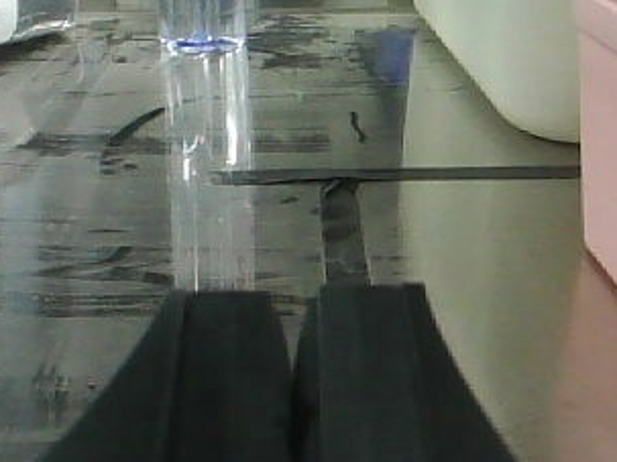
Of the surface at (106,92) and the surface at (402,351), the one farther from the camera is the surface at (106,92).
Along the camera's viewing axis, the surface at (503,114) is 50.7cm out.
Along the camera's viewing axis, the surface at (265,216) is 41.9cm out.
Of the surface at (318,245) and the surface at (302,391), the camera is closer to the surface at (302,391).
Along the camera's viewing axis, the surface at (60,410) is 29.1cm out.
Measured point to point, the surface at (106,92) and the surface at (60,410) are 32.0cm apart.
